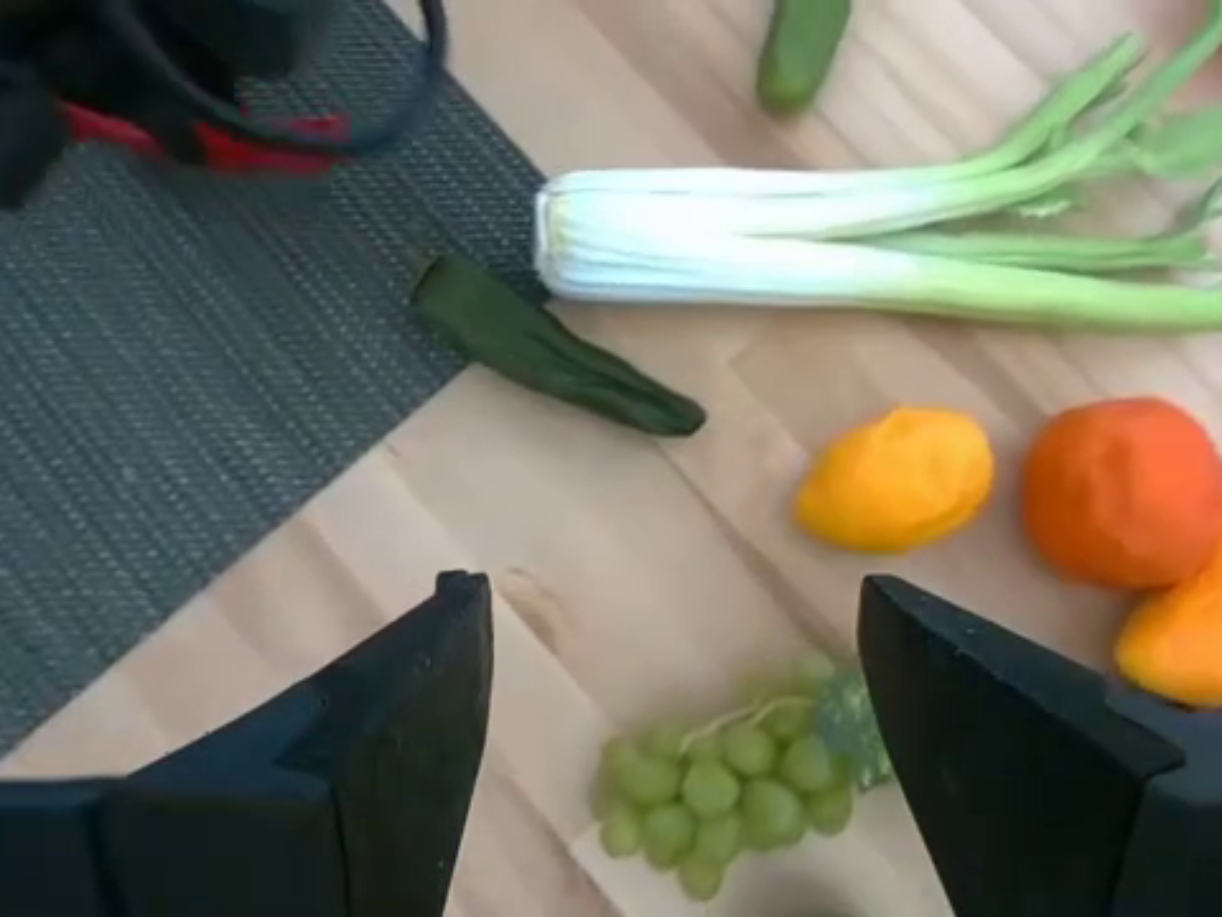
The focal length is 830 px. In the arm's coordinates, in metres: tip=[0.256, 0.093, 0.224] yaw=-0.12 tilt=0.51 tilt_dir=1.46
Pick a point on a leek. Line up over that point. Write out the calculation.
Leek: pixel (871, 243)
Going straight down, the gripper lands at: (638, 598)
Offset right in the image: about 0.101 m
Offset up in the image: about 0.151 m
Image right, in the arm's axes = (cos(yaw), sin(yaw)) = (cos(-0.12), sin(-0.12)) = (0.993, -0.120)
Image up, in the arm's axes = (-sin(yaw), cos(yaw)) = (0.120, 0.993)
Move = offset right * image right + offset up * image up = 0.101 * (0.993, -0.120) + 0.151 * (0.120, 0.993) = (0.118, 0.138) m
Target = tip + move = (0.256, 0.093) + (0.118, 0.138) = (0.374, 0.231) m
Length of the move = sqrt(0.118^2 + 0.138^2) = 0.182 m
Lined up to begin with (within 0.02 m)? 0.182 >= 0.02, so no
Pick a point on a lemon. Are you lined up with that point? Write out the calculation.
Lemon: pixel (897, 480)
Going straight down, the gripper lands at: (638, 598)
Offset right in the image: about 0.097 m
Offset up in the image: about 0.044 m
Image right, in the arm's axes = (cos(yaw), sin(yaw)) = (cos(-0.12), sin(-0.12)) = (0.993, -0.120)
Image up, in the arm's axes = (-sin(yaw), cos(yaw)) = (0.120, 0.993)
Move = offset right * image right + offset up * image up = 0.097 * (0.993, -0.120) + 0.044 * (0.120, 0.993) = (0.102, 0.032) m
Target = tip + move = (0.256, 0.093) + (0.102, 0.032) = (0.358, 0.125) m
Length of the move = sqrt(0.102^2 + 0.032^2) = 0.107 m
Lined up (within 0.02 m)? 0.107 >= 0.02, so no
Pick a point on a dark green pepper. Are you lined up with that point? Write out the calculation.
Dark green pepper: pixel (540, 345)
Going straight down, the gripper lands at: (638, 598)
Offset right in the image: about -0.040 m
Offset up in the image: about 0.102 m
Image right, in the arm's axes = (cos(yaw), sin(yaw)) = (cos(-0.12), sin(-0.12)) = (0.993, -0.120)
Image up, in the arm's axes = (-sin(yaw), cos(yaw)) = (0.120, 0.993)
Move = offset right * image right + offset up * image up = -0.040 * (0.993, -0.120) + 0.102 * (0.120, 0.993) = (-0.027, 0.106) m
Target = tip + move = (0.256, 0.093) + (-0.027, 0.106) = (0.229, 0.199) m
Length of the move = sqrt((-0.027)^2 + 0.106^2) = 0.109 m
Lined up (within 0.02 m)? 0.109 >= 0.02, so no
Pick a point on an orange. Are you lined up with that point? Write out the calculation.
Orange: pixel (1126, 490)
Going straight down, the gripper lands at: (638, 598)
Offset right in the image: about 0.181 m
Offset up in the image: about 0.040 m
Image right, in the arm's axes = (cos(yaw), sin(yaw)) = (cos(-0.12), sin(-0.12)) = (0.993, -0.120)
Image up, in the arm's axes = (-sin(yaw), cos(yaw)) = (0.120, 0.993)
Move = offset right * image right + offset up * image up = 0.181 * (0.993, -0.120) + 0.040 * (0.120, 0.993) = (0.185, 0.018) m
Target = tip + move = (0.256, 0.093) + (0.185, 0.018) = (0.441, 0.111) m
Length of the move = sqrt(0.185^2 + 0.018^2) = 0.186 m
Lined up (within 0.02 m)? 0.186 >= 0.02, so no
